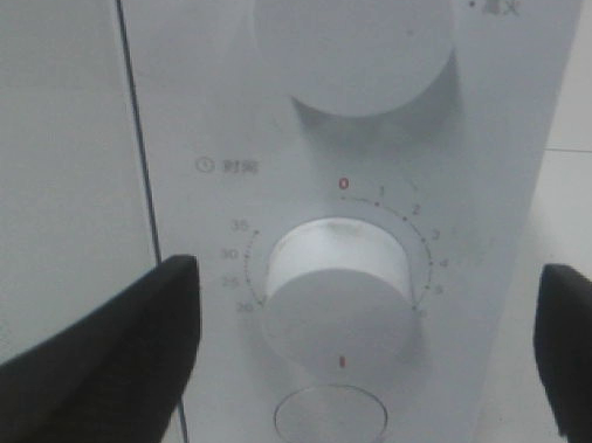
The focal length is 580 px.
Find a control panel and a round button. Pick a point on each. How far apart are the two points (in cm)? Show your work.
Control panel: pixel (504, 124), depth ≈ 13.1 cm
Round button: pixel (332, 422), depth ≈ 18.1 cm
Difference across the image ≈ 9.9 cm
Depth difference = 18.1 - 13.1 = 5.0 cm
Distance = √(difference across the image² + depth difference²) = √(9.9² + 5.0²) = 11.1 cm
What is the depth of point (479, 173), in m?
0.14
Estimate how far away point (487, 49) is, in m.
0.12
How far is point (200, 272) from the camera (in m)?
0.15
